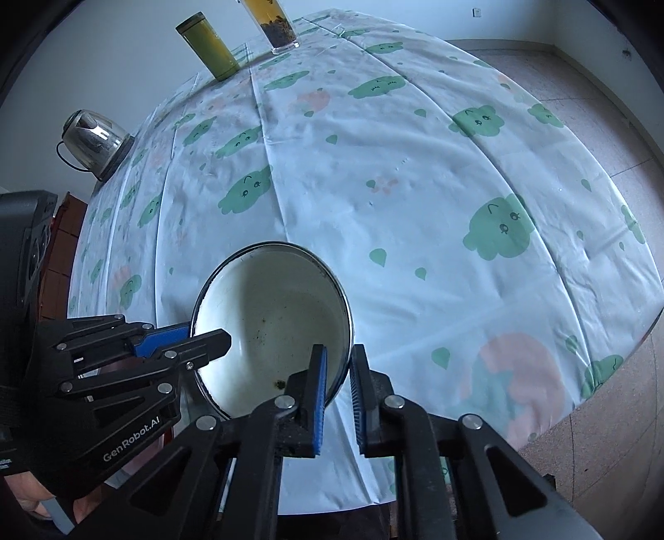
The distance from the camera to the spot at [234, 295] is 16.4 cm.
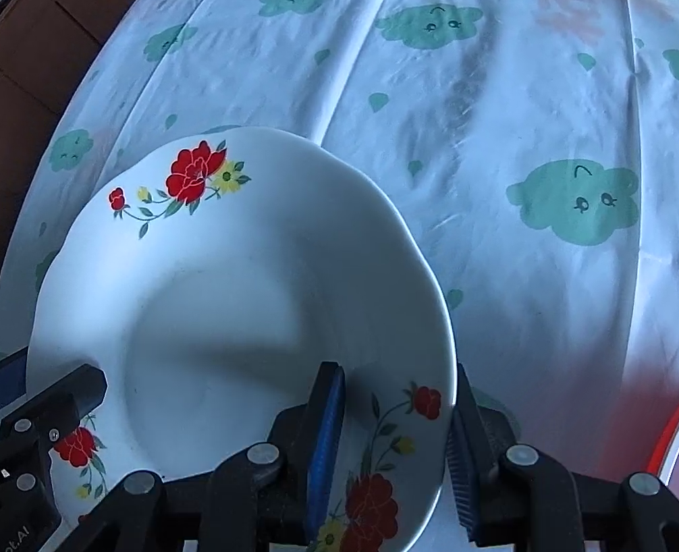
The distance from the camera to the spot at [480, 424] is 8.6 cm.
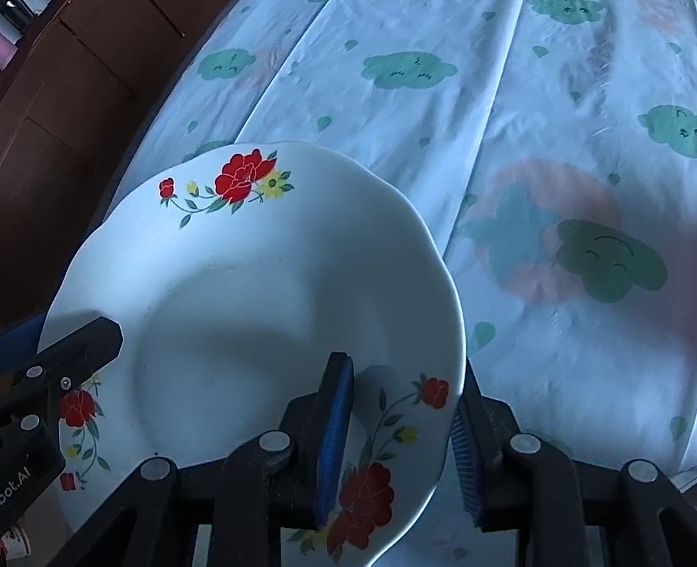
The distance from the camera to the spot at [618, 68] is 20.8 cm.
